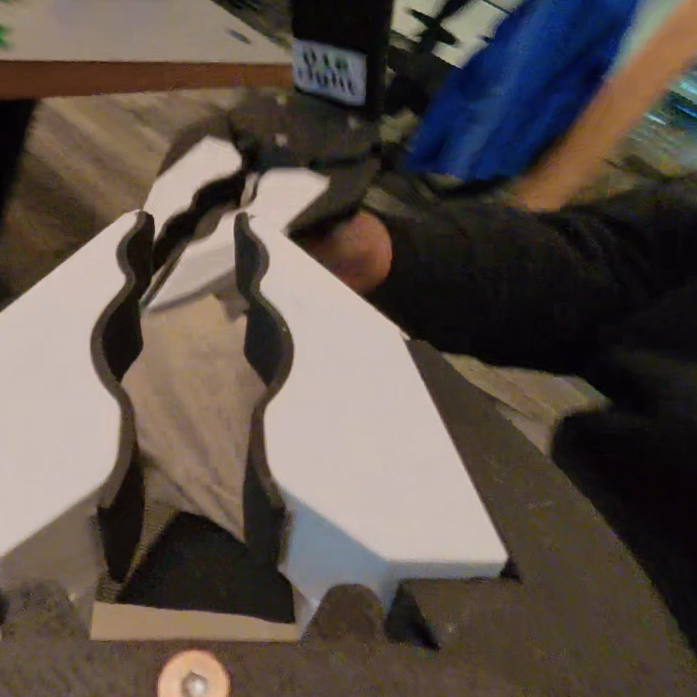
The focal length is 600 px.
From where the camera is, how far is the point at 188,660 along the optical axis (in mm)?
54

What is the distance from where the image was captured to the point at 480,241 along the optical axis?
0.40 metres

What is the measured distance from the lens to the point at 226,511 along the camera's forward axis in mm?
363

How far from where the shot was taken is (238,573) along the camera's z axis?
1.158 feet

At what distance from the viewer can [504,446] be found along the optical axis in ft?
0.28

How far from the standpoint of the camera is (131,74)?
1.556 feet

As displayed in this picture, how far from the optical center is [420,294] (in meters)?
0.38
